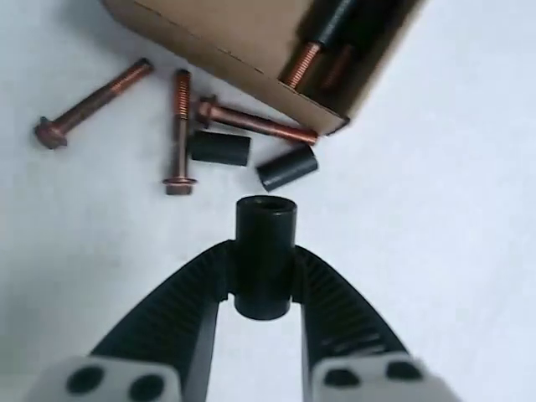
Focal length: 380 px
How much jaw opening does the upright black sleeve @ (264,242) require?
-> 2 cm
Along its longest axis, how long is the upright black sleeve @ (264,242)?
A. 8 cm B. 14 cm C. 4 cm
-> C
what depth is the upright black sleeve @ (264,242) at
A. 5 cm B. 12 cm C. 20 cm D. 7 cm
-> B
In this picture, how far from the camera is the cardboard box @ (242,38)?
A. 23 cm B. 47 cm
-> A
